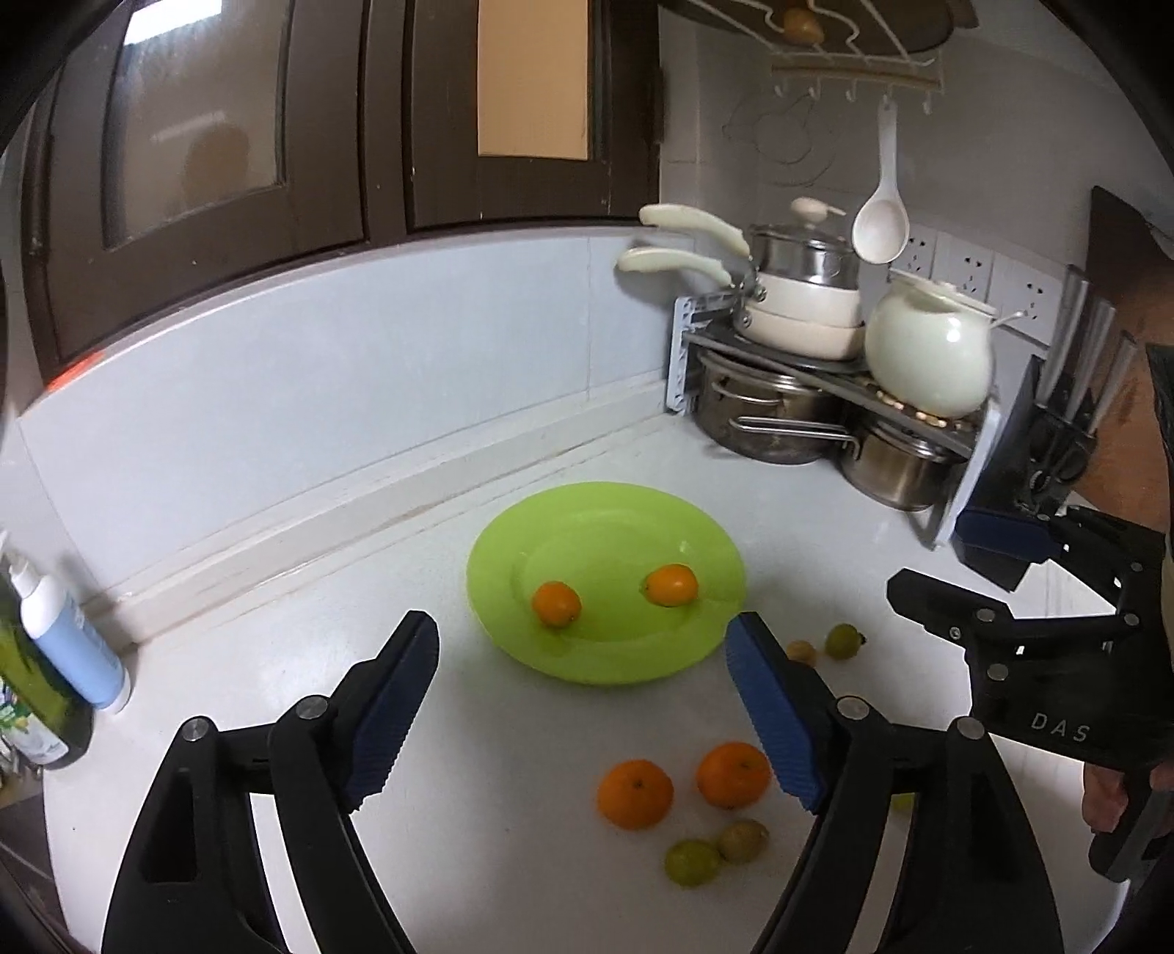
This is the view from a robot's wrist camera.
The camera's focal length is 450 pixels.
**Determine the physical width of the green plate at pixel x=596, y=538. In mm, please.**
214 millimetres

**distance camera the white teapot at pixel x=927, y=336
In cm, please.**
The white teapot at pixel x=927, y=336 sits about 30.5 centimetres away.

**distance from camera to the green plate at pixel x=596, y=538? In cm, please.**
Roughly 39.7 centimetres from the viewpoint.

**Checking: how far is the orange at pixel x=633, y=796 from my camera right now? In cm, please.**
19.1 centimetres from the camera.

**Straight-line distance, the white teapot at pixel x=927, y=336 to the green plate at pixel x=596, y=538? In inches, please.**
Around 14.4 inches.

